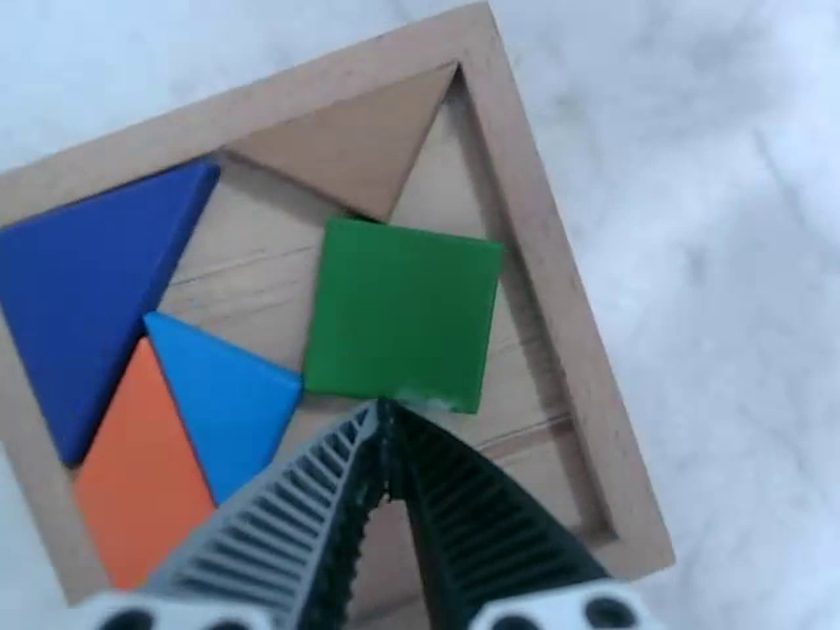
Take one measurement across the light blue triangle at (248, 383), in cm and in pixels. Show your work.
Physical size: about 2.0 cm
Opposite edges: (179, 411), (286, 369)
Size in pixels = sqrt((286 - 179)^2 + (411 - 369)^2) = 115 px
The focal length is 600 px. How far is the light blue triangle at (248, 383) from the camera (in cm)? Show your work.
Depth = focal length * physical size / size in pixels = 600 * 2.0 / 115 = 10.4 cm
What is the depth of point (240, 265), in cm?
11.3
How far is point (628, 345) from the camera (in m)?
0.118
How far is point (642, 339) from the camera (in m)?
0.118
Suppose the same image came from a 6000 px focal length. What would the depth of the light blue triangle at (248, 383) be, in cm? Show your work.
Depth = focal length * physical size / size in pixels = 6000 * 2.0 / 115 = 104.3 cm
